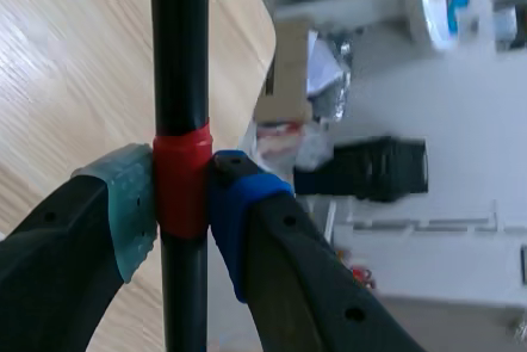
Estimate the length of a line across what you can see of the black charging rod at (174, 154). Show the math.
Actual size ≈ 1.3 cm
Endpoints: (154, 155), (210, 154)
Size in pixels = sqrt((210 - 154)^2 + (155 - 154)^2) = 56 px
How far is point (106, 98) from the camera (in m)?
0.387
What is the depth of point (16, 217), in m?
0.313
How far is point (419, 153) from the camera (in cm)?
224.1
